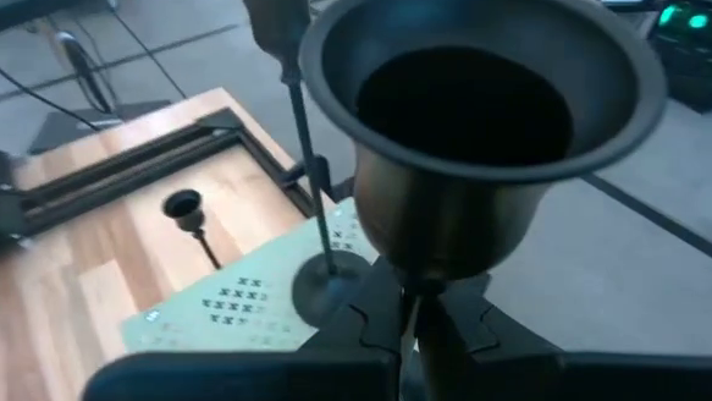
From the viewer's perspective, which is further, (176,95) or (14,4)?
(176,95)

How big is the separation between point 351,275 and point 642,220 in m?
1.537

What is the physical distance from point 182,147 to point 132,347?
0.401 m

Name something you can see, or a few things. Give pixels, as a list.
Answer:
- black candle stick holder (467, 139)

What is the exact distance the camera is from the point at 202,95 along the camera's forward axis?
2.366 ft

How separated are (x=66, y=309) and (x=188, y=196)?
25.4cm

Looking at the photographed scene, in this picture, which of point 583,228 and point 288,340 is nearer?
point 288,340

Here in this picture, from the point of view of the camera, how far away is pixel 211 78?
2223 millimetres

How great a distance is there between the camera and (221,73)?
7.415ft

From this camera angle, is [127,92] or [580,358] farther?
[127,92]

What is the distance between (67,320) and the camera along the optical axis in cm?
45.4

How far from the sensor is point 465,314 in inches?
2.78

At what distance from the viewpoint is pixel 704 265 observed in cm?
128.3

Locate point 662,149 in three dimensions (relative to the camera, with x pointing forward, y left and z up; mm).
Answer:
(1695, -1355, 224)

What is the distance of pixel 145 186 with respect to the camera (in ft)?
1.937

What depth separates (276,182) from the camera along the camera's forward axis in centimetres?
57.2

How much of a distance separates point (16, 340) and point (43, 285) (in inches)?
2.65

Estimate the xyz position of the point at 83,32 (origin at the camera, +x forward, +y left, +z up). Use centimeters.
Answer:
(259.0, 173.2, 106.9)
